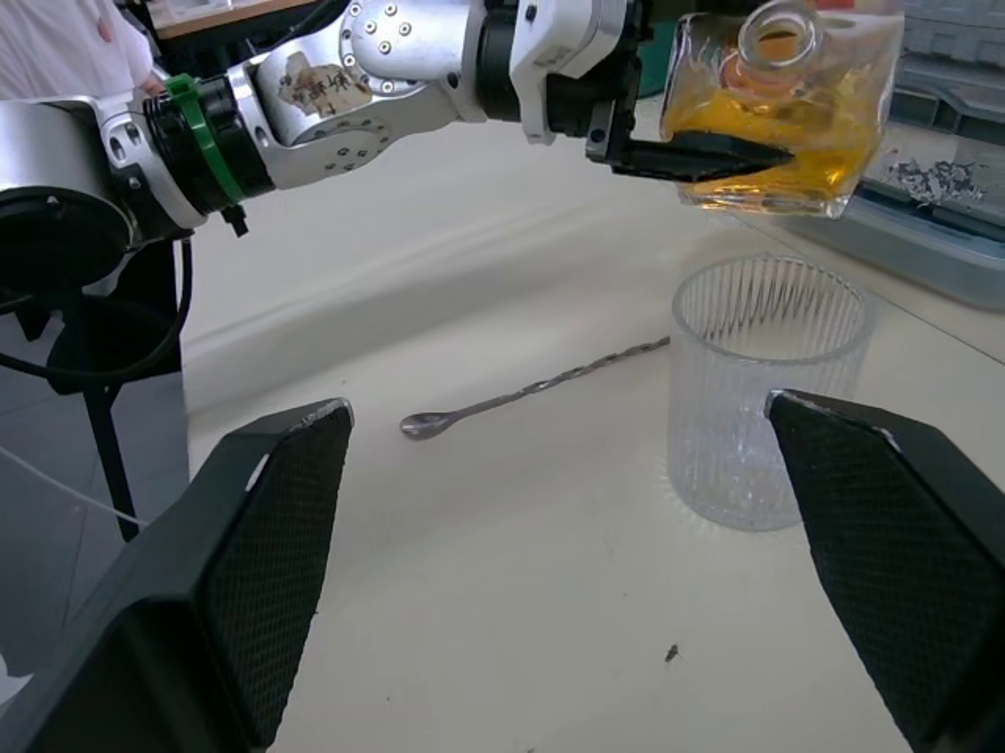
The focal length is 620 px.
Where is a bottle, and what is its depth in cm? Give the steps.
Pixel: (793, 77)
Edge pixels: (666, 95), (887, 110)
Span in the image = √((887 - 666)² + (110 - 95)²) = 222 px
Actual span ≈ 8.5 cm
Depth = focal length · actual span / span in the image = 620 · 8.5 / 222 = 23.7 cm
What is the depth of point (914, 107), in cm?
33.1
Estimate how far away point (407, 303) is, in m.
0.415
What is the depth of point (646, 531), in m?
0.260
